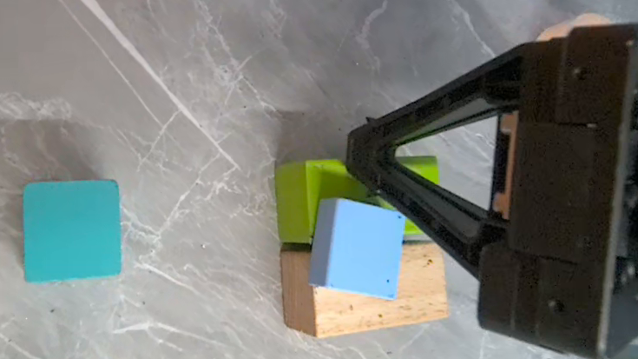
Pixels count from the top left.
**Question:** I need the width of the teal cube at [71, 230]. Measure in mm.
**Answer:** about 30 millimetres

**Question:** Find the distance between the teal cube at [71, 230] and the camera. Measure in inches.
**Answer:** about 7.4 inches

